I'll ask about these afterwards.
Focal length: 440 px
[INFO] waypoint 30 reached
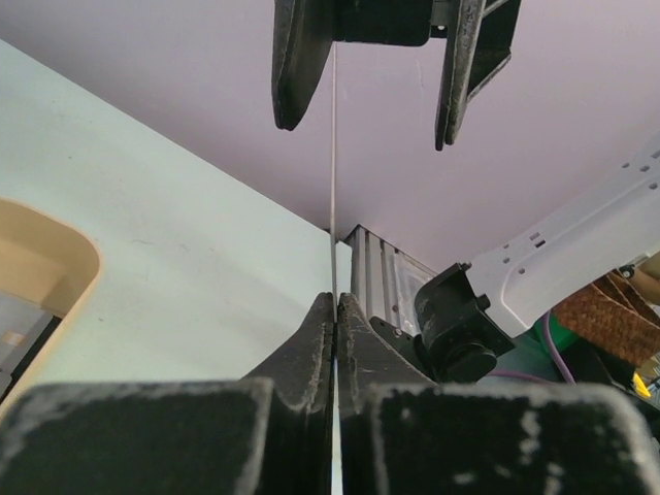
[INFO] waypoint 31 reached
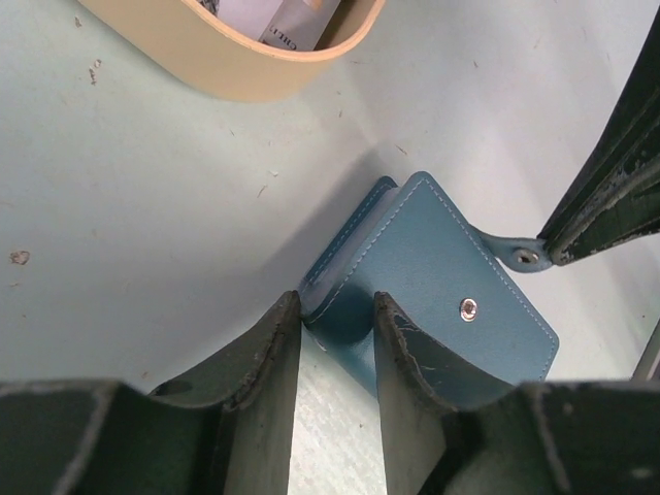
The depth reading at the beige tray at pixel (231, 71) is 12.6 centimeters.
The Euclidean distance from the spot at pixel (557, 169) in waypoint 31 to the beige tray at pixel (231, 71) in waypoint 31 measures 21.0 centimeters.
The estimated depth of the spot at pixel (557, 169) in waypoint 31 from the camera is 25.9 centimeters.
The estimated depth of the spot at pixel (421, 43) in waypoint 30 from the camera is 17.7 centimeters.
